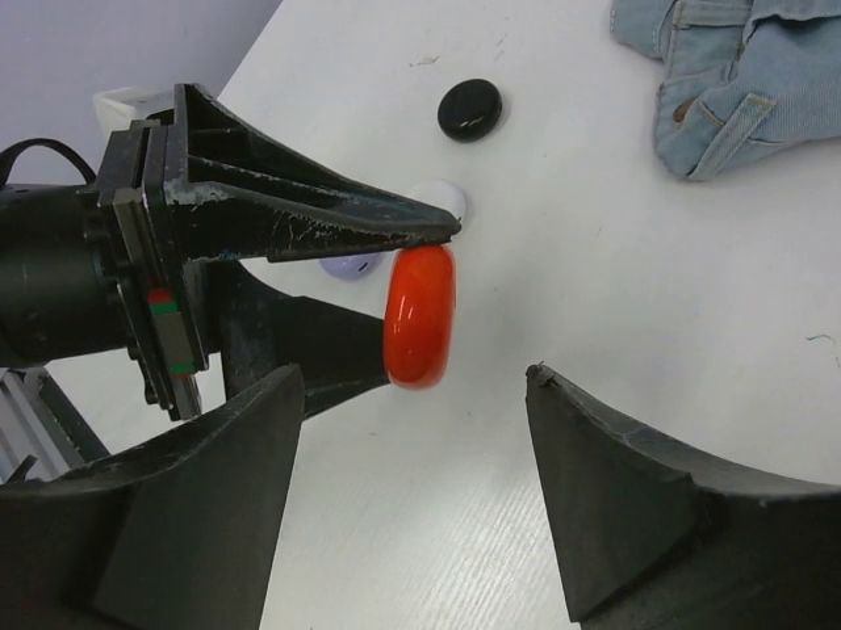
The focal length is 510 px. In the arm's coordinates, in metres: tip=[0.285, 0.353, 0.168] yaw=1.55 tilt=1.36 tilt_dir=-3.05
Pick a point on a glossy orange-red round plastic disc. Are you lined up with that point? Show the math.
Glossy orange-red round plastic disc: pixel (422, 292)
Where the gripper would land if it went straight down: (414, 374)
Gap right in the picture ~ 0.009 m
Gap up in the picture ~ 0.020 m
Picture right, in the arm's axes = (cos(yaw), sin(yaw)) = (cos(1.55), sin(1.55)) = (0.021, 1.000)
Picture up, in the arm's axes = (-sin(yaw), cos(yaw)) = (-1.000, 0.021)
Move = gap right * picture right + gap up * picture up = 0.009 * (0.021, 1.000) + 0.020 * (-1.000, 0.021) = (-0.020, 0.009) m
Goal = tip + move = (0.285, 0.353) + (-0.020, 0.009) = (0.265, 0.362) m
Distance to move = sqrt((-0.020)**2 + 0.009**2) = 0.022 m
Lined up (within 0.02 m)? 0.022 >= 0.02, so no
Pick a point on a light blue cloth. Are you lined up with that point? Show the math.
Light blue cloth: pixel (757, 64)
Where the gripper would land if it went straight down: (414, 374)
Gap right in the picture ~ 0.135 m
Gap up in the picture ~ 0.164 m
Picture right, in the arm's axes = (cos(yaw), sin(yaw)) = (cos(1.55), sin(1.55)) = (0.021, 1.000)
Picture up, in the arm's axes = (-sin(yaw), cos(yaw)) = (-1.000, 0.021)
Move = gap right * picture right + gap up * picture up = 0.135 * (0.021, 1.000) + 0.164 * (-1.000, 0.021) = (-0.161, 0.138) m
Goal = tip + move = (0.285, 0.353) + (-0.161, 0.138) = (0.124, 0.491) m
Distance to move = sqrt((-0.161)**2 + 0.138**2) = 0.212 m
Lined up (within 0.02 m)? 0.212 >= 0.02, so no
